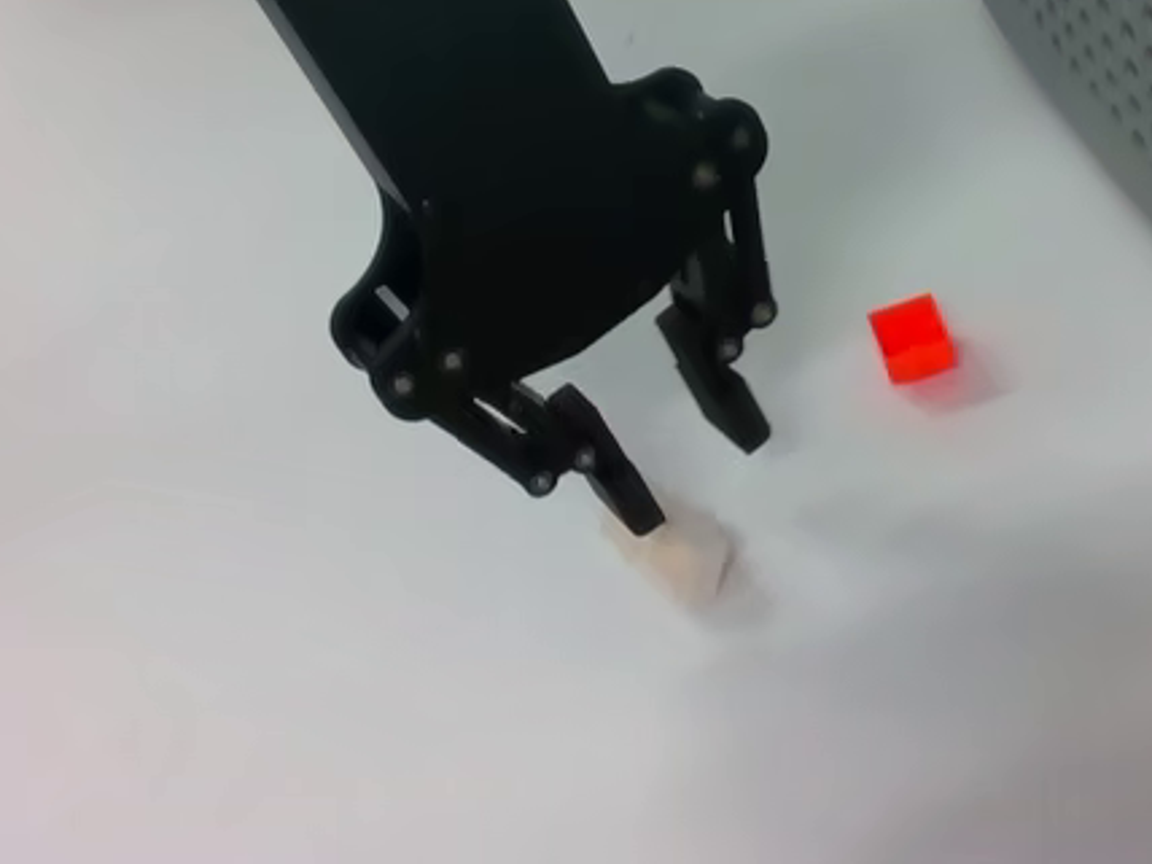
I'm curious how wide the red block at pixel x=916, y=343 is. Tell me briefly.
About 0.6 inches across.
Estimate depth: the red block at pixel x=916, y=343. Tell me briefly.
I'd say 14.5 inches.
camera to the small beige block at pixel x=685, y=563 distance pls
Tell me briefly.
It's 13.6 inches away.
